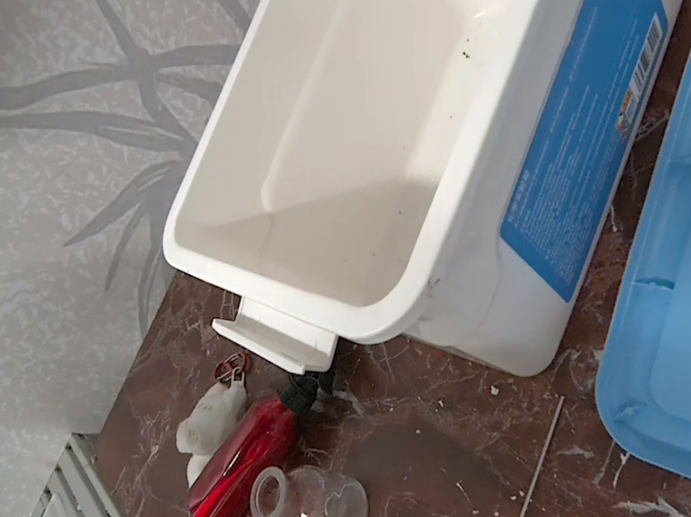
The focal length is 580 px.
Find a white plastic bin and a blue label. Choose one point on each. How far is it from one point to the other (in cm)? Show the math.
White plastic bin: pixel (463, 25), depth ≈ 50.7 cm
Blue label: pixel (607, 71), depth ≈ 32.5 cm
Difference across the image ≈ 11.8 cm
Depth difference = 50.7 − 32.5 = 18.2 cm
Distance = √(difference across the image² + depth difference²) = √(11.8² + 18.2²) = 21.7 cm
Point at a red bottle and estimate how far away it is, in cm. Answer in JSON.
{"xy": [257, 446], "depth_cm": 47.0}
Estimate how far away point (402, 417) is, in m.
0.432
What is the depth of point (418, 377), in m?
0.433
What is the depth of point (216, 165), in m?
0.398
